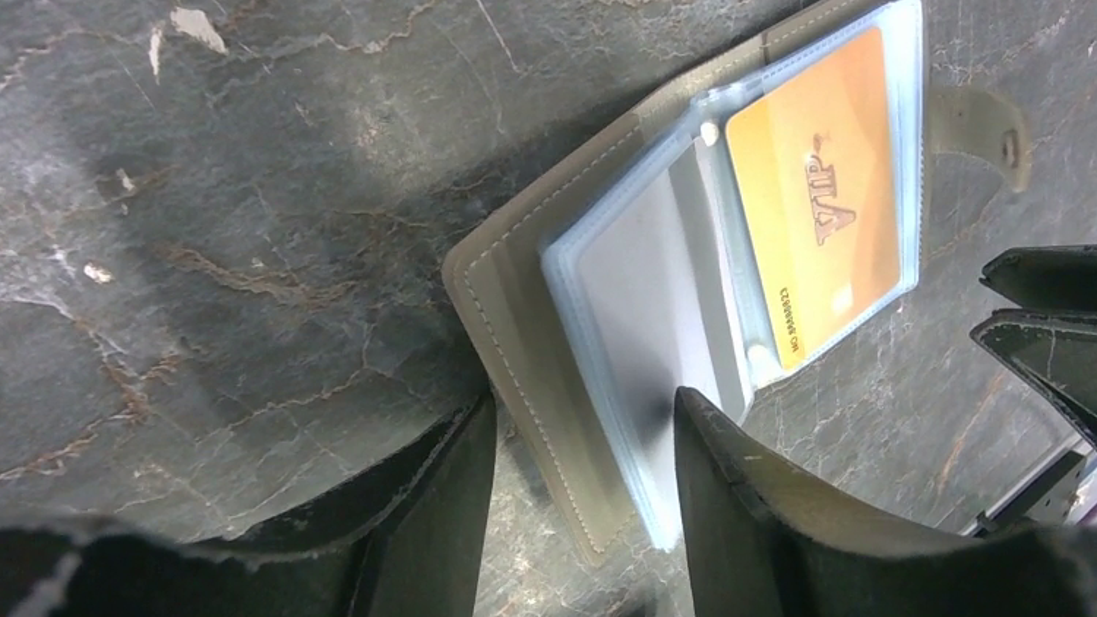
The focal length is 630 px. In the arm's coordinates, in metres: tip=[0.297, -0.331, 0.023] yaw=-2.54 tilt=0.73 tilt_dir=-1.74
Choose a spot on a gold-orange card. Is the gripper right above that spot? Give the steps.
Gold-orange card: at (809, 135)
Where the gripper would land: (581, 402)
Error right in the picture ≈ 0.069 m
Error up in the picture ≈ 0.057 m
Picture right, in the arm's axes = (cos(yaw), sin(yaw)) = (cos(-2.54), sin(-2.54)) = (-0.824, -0.566)
Picture up, in the arm's axes = (-sin(yaw), cos(yaw)) = (0.566, -0.824)
Move = error right · picture right + error up · picture up = 0.069 · (-0.824, -0.566) + 0.057 · (0.566, -0.824) = (-0.025, -0.086) m
New position = tip + move = (0.297, -0.331) + (-0.025, -0.086) = (0.272, -0.417) m
Distance to move = √((-0.025)² + (-0.086)²) = 0.090 m
Lined up (within 0.02 m)? 0.090 ≥ 0.02, so no
